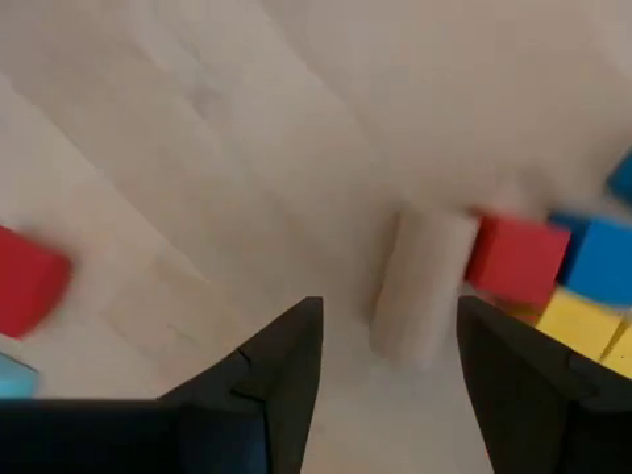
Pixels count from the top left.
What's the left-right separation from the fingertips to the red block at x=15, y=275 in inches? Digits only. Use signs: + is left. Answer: 5.4
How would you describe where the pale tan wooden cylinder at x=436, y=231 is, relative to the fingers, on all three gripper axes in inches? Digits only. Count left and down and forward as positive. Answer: [-0.8, -0.2, 2.0]
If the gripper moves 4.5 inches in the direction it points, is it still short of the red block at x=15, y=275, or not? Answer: No.
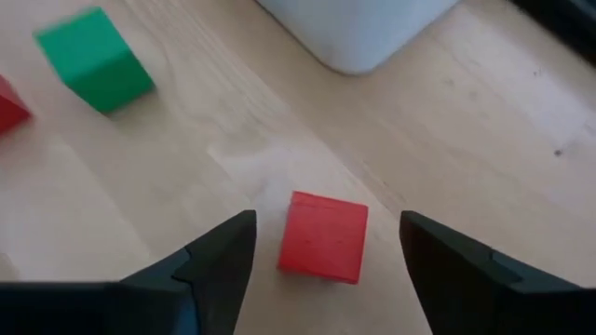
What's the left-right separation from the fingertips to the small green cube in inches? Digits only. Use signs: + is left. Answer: 3.8
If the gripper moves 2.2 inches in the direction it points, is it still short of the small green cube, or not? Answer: No.
